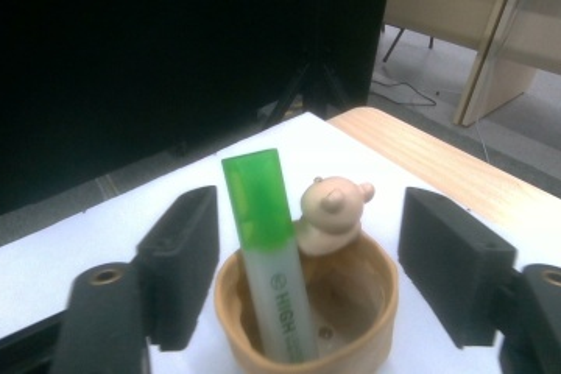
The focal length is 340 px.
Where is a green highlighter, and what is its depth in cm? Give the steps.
Location: (267, 250)
Opposite edges: (244, 263), (298, 252)
Size in the image = sqrt((298 - 244)^2 + (263 - 252)^2) = 55 px
Physical size ≈ 2.4 cm
Distance from the camera = focal length * physical size / size in the image = 340 * 2.4 / 55 = 14.8 cm
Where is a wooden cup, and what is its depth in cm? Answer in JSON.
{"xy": [356, 310], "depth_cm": 17.3}
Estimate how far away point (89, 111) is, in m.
1.015
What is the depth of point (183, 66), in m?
1.099
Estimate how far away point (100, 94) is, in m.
1.002
